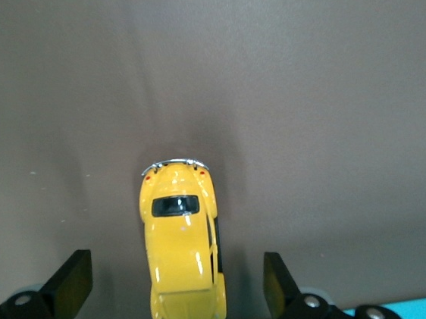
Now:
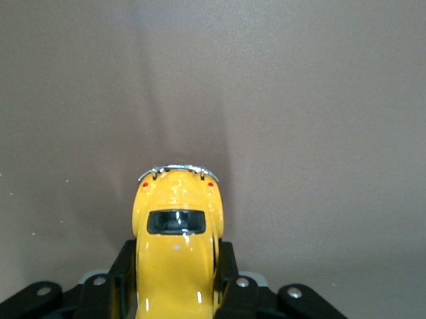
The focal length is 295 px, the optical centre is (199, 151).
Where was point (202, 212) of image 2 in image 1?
[196, 196]
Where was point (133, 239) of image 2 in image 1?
[142, 222]
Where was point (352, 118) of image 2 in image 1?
[331, 107]
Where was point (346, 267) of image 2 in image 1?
[333, 239]
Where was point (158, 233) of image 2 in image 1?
[161, 216]
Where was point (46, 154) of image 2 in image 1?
[68, 153]
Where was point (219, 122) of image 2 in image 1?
[212, 118]
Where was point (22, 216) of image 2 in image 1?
[52, 206]
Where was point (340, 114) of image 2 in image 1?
[319, 103]
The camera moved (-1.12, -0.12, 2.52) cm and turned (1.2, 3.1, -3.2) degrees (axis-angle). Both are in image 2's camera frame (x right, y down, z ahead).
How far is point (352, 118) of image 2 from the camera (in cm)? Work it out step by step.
Match in image 1: (331, 107)
Lens distortion: small
With the camera's turn undone = (331, 107) rotated by (-1.2, -3.1, 3.2) degrees = (314, 121)
Parallax in x = 314 - 352 = -38 px
Pixels from centre = 314 - 199 = 115 px
Depth = (focal length * move right - pixels from centre * move ahead) / parallax = (295 * (-1.12) - 115 * 2.52) / (-38) = (-330.4 - 289.8) / (-38) = -620.2 / (-38) = 16.3 cm
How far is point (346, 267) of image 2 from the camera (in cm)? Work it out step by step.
Match in image 1: (333, 239)
Lens distortion: small
With the camera's turn undone = (333, 239) rotated by (-1.2, -3.1, 3.2) degrees = (310, 251)
Parallax in x = 310 - 346 = -36 px
Pixels from centre = 310 - 199 = 111 px
Depth = (focal length * move right - pixels from centre * move ahead) / parallax = (295 * (-1.12) - 111 * 2.52) / (-36) = (-330.4 - 279.72) / (-36) = -610.12 / (-36) = 16.9 cm
